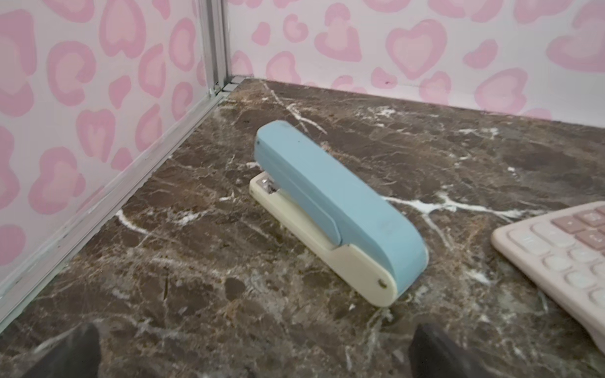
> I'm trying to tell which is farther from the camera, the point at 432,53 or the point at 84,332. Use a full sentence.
Depth comparison of the point at 432,53 and the point at 84,332: the farther is the point at 432,53.
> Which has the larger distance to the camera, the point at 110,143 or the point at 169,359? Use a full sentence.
Of the point at 110,143 and the point at 169,359, the one farther from the camera is the point at 110,143.
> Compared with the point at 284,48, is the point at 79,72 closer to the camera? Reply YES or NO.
YES
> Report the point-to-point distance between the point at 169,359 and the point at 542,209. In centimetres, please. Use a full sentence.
Going straight from the point at 169,359 to the point at 542,209 covers 31.7 cm.
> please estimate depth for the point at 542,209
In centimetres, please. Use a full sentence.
The distance between the lens and the point at 542,209 is 32.0 cm.
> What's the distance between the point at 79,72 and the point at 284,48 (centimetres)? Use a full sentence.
The distance separating the point at 79,72 and the point at 284,48 is roughly 30.0 cm.
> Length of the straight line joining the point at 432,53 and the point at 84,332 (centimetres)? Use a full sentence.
From the point at 432,53 to the point at 84,332 it is 48.5 cm.
